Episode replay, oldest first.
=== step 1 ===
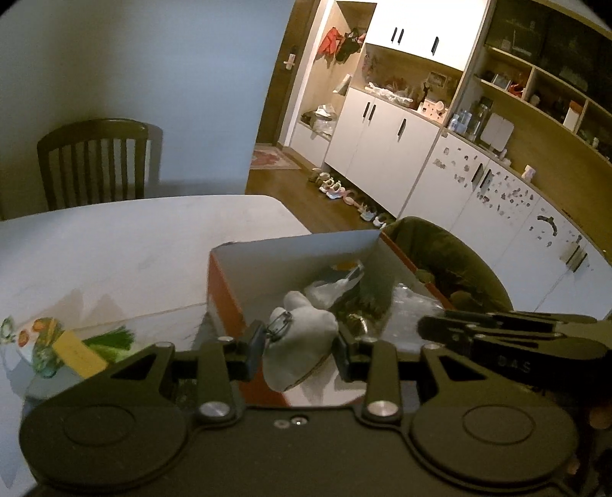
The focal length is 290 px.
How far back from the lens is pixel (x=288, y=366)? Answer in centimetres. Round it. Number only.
13
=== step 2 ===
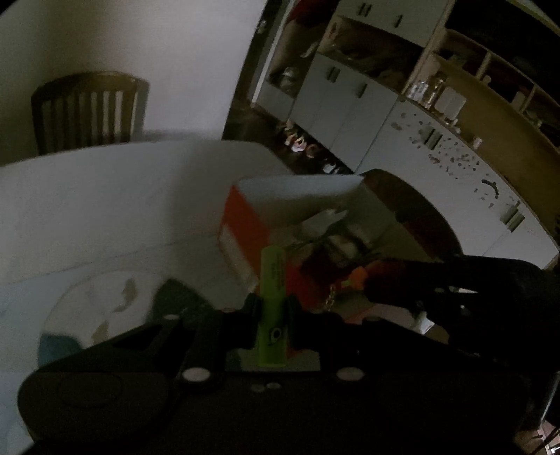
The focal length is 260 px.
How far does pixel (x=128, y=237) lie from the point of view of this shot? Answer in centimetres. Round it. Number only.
31
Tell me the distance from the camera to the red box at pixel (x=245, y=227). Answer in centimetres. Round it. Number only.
30
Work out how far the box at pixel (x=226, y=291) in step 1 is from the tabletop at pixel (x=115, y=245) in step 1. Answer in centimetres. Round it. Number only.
27
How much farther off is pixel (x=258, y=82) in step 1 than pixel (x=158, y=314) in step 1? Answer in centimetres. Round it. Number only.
72
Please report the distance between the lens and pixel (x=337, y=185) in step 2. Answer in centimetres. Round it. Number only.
42
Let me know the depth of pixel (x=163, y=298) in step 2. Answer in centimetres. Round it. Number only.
28
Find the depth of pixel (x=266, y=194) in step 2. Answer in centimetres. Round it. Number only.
34
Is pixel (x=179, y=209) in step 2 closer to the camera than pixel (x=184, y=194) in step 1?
yes
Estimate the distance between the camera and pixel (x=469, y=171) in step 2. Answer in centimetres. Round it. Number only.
132
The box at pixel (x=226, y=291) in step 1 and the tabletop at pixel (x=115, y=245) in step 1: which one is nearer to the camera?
box
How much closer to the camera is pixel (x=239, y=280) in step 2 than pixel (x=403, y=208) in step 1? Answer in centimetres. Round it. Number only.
164
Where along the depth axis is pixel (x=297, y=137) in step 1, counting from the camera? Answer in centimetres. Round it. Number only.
284
